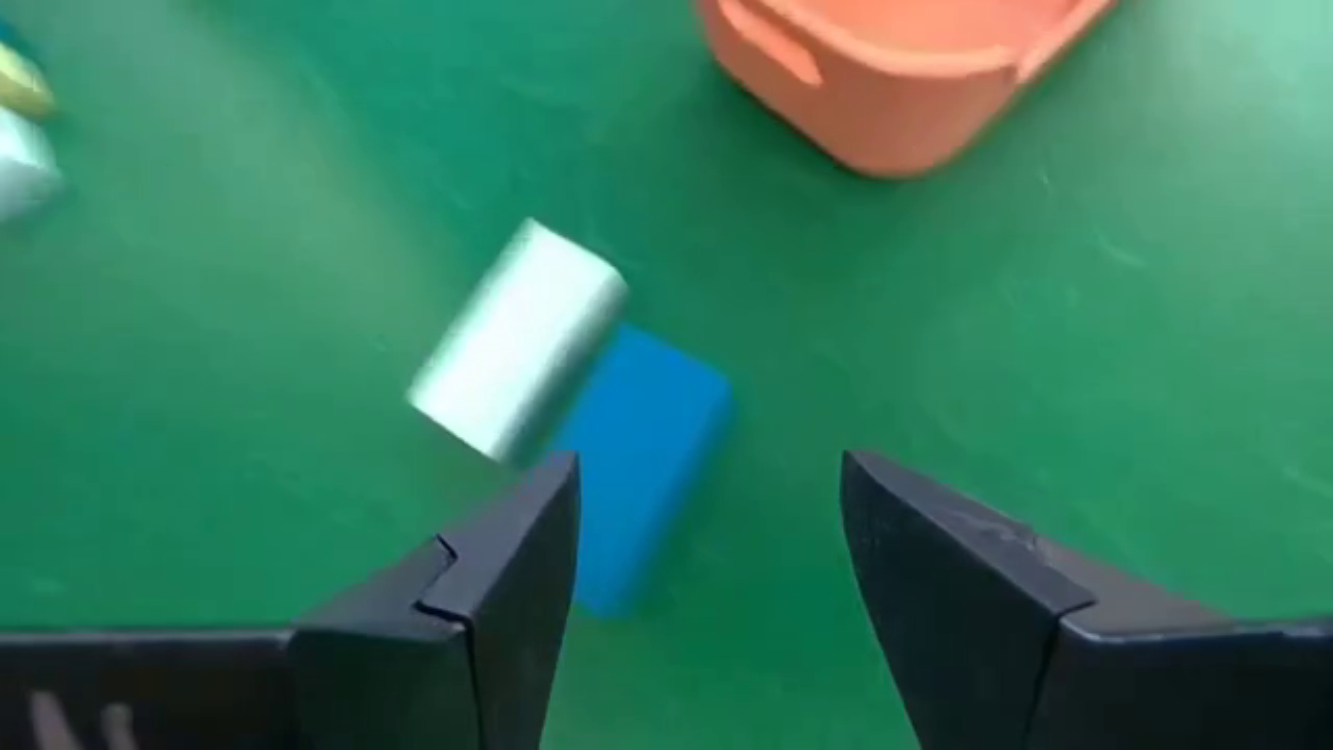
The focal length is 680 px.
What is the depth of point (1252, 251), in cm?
17.0
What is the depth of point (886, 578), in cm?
9.3
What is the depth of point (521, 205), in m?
0.21
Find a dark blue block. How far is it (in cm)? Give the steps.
Pixel: (634, 463)
Endpoints: (555, 438), (681, 506)
Span in pixels = √((681 - 555)² + (506 - 438)²) = 143 px
True span ≈ 3.4 cm
Depth = focal length × true span / span in pixels = 680 × 3.4 / 143 = 16.2 cm
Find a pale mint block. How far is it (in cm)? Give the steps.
Pixel: (517, 340)
Endpoints: (456, 434), (585, 248)
Span in pixels = √((585 - 456)² + (434 - 248)²) = 226 px
True span ≈ 6.0 cm
Depth = focal length × true span / span in pixels = 680 × 6.0 / 226 = 18.1 cm
